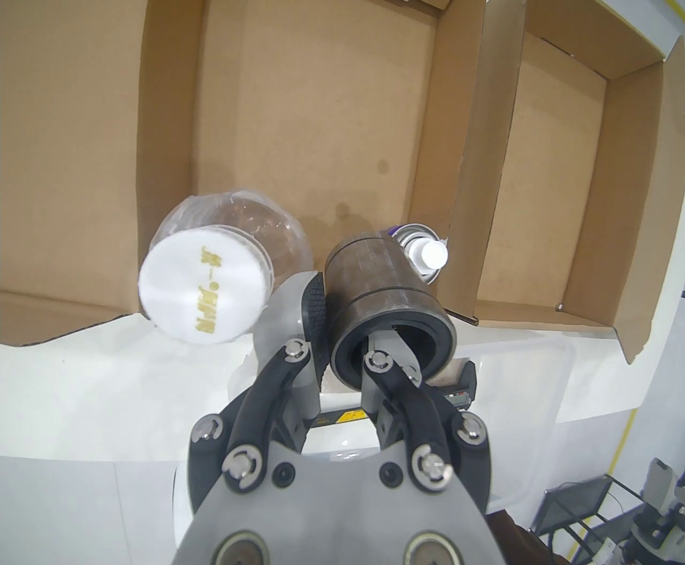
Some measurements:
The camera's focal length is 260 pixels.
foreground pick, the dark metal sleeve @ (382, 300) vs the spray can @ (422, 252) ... dark metal sleeve
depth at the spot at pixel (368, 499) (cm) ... 5.5
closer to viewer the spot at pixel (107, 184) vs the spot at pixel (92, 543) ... spot at pixel (107, 184)
